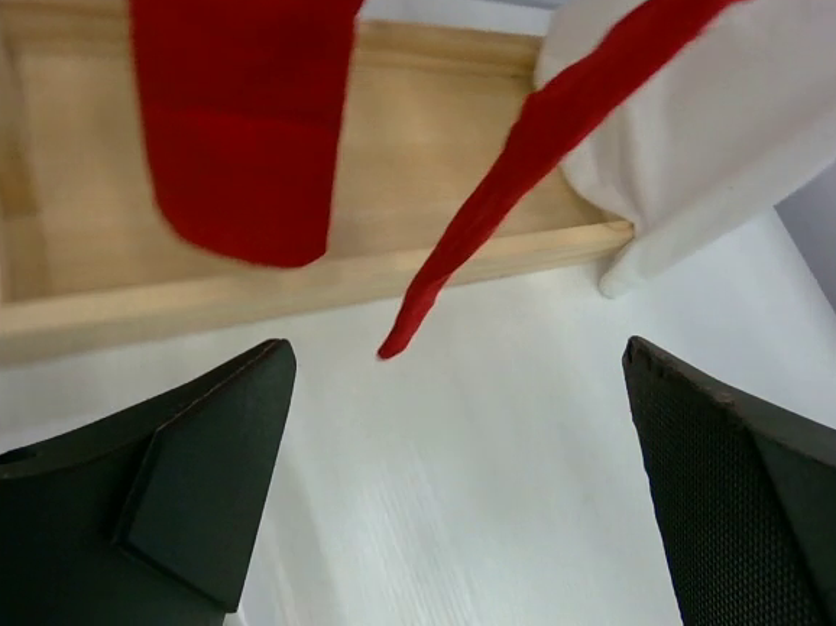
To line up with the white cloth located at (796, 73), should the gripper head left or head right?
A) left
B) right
B) right
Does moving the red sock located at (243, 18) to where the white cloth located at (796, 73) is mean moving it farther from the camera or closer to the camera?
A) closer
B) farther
B) farther
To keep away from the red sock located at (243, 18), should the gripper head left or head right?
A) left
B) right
B) right
